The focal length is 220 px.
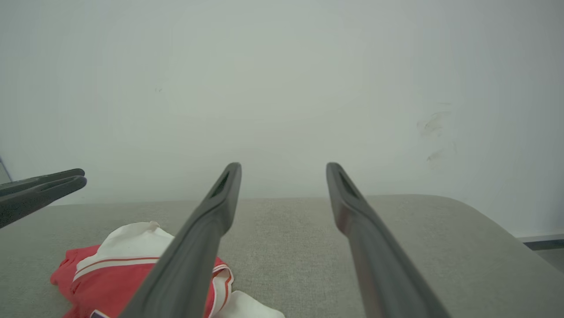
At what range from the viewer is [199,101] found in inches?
23.15

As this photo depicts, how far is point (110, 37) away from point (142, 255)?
1.897 ft

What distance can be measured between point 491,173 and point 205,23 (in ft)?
2.972

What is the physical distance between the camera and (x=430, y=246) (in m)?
0.311

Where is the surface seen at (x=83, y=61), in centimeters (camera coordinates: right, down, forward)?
(-54.2, -26.5, 56.7)

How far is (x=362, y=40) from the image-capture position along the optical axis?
522 millimetres

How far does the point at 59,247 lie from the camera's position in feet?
1.162

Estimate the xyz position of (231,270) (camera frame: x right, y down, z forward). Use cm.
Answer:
(-6.7, 15.2, 28.8)

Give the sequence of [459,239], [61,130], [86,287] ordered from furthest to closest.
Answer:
1. [61,130]
2. [459,239]
3. [86,287]

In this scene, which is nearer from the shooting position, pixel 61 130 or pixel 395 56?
pixel 395 56

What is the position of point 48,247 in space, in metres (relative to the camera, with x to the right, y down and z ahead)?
(-0.409, 0.158, 0.355)

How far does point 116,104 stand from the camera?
1.977 feet

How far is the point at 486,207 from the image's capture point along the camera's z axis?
65.3cm

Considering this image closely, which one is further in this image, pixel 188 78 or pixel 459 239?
pixel 188 78

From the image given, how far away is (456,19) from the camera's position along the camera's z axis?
1.621ft

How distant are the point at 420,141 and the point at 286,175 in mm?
391

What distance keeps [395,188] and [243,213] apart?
477mm

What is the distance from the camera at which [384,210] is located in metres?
0.412

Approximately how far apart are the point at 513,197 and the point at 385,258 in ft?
2.996

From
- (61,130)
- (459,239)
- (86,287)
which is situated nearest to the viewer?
(86,287)

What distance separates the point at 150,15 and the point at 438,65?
2.421 feet

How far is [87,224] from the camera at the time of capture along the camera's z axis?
1.391 feet

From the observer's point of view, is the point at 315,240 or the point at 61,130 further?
the point at 61,130
